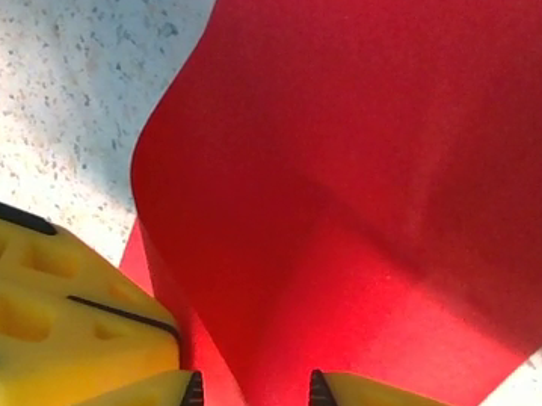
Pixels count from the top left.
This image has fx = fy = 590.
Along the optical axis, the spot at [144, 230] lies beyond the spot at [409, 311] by 2.1 in.
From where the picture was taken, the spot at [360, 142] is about 4.6 in away.
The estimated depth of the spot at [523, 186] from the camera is 3.9 in.
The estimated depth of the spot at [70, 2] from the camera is 6.7 in.
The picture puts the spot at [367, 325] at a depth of 4.9 in.
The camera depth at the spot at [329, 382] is 3.3 in.
